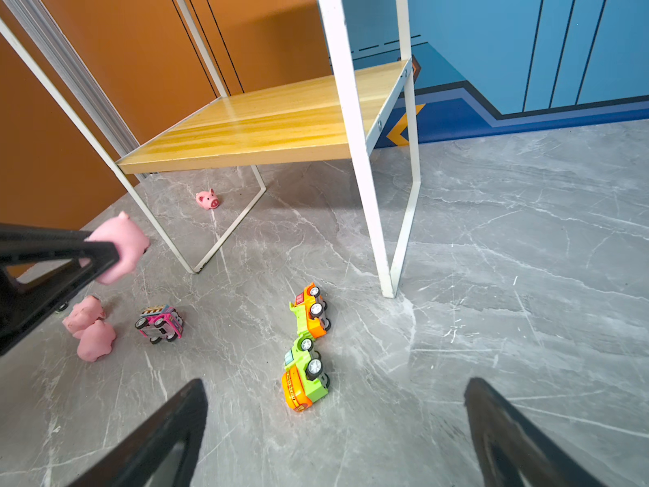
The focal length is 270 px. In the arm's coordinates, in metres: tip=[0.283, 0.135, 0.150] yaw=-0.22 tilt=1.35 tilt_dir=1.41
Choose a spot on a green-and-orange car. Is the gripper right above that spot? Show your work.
Green-and-orange car: at (305, 381)
Going straight down, the gripper lands at: (386, 485)
Offset right in the image ≈ -0.052 m
Offset up in the image ≈ 0.059 m
Image right, in the arm's axes = (cos(yaw), sin(yaw)) = (cos(-0.22), sin(-0.22)) = (0.976, -0.218)
Image up, in the arm's axes = (-sin(yaw), cos(yaw)) = (0.218, 0.976)
Move = offset right × image right + offset up × image up = -0.052 × (0.976, -0.218) + 0.059 × (0.218, 0.976) = (-0.038, 0.069) m
Goal = tip + move = (0.283, 0.135) + (-0.038, 0.069) = (0.245, 0.204) m
Length of the move = √((-0.038)² + 0.069²) = 0.079 m
Lined up (within 0.02 m)? 0.079 ≥ 0.02, so no
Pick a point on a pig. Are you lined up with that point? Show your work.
Pig: at (86, 311)
Going straight down, the gripper lands at: (386, 485)
Offset right in the image ≈ -0.360 m
Offset up in the image ≈ 0.179 m
Image right, in the arm's axes = (cos(yaw), sin(yaw)) = (cos(-0.22), sin(-0.22)) = (0.976, -0.218)
Image up, in the arm's axes = (-sin(yaw), cos(yaw)) = (0.218, 0.976)
Move = offset right × image right + offset up × image up = -0.360 × (0.976, -0.218) + 0.179 × (0.218, 0.976) = (-0.312, 0.253) m
Goal = tip + move = (0.283, 0.135) + (-0.312, 0.253) = (-0.029, 0.388) m
Length of the move = √((-0.312)² + 0.253²) = 0.402 m
Lined up (within 0.02 m)? 0.402 ≥ 0.02, so no
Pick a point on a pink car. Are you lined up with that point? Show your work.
Pink car: at (159, 323)
Going straight down, the gripper lands at: (386, 485)
Offset right in the image ≈ -0.224 m
Offset up in the image ≈ 0.135 m
Image right, in the arm's axes = (cos(yaw), sin(yaw)) = (cos(-0.22), sin(-0.22)) = (0.976, -0.218)
Image up, in the arm's axes = (-sin(yaw), cos(yaw)) = (0.218, 0.976)
Move = offset right × image right + offset up × image up = -0.224 × (0.976, -0.218) + 0.135 × (0.218, 0.976) = (-0.189, 0.181) m
Goal = tip + move = (0.283, 0.135) + (-0.189, 0.181) = (0.094, 0.316) m
Length of the move = √((-0.189)² + 0.181²) = 0.262 m
Lined up (within 0.02 m)? 0.262 ≥ 0.02, so no
